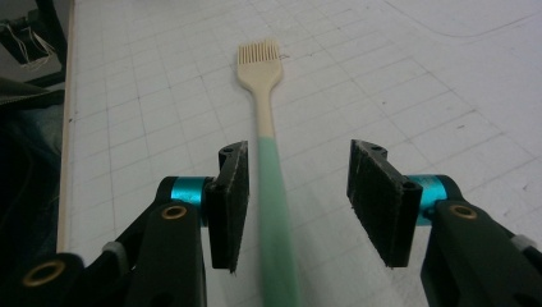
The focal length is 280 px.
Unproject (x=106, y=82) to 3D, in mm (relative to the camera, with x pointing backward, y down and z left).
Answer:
(-218, -56, 130)

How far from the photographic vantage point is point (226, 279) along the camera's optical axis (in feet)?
0.41

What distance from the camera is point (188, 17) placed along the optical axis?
10.38 inches

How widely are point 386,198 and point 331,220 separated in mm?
62

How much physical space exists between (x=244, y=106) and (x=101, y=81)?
0.13 m

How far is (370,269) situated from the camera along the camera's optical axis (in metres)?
0.12

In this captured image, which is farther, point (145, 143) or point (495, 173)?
point (145, 143)

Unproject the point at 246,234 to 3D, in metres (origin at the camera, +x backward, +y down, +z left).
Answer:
(-0.135, 0.040, 0.012)

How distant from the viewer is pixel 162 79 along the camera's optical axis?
212mm

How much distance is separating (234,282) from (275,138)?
8.2 cm

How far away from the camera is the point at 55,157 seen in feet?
0.98

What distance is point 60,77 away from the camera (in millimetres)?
1301

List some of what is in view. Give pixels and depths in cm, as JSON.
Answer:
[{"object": "handle", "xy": [275, 211], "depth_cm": 13.9}]

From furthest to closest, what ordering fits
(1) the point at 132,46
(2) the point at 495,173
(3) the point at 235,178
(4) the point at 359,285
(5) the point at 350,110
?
(1) the point at 132,46 > (5) the point at 350,110 > (2) the point at 495,173 > (4) the point at 359,285 > (3) the point at 235,178

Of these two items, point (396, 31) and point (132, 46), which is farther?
point (132, 46)

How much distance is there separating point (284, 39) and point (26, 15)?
1.77 m

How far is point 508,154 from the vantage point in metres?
0.14

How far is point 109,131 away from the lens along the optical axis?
0.613 feet
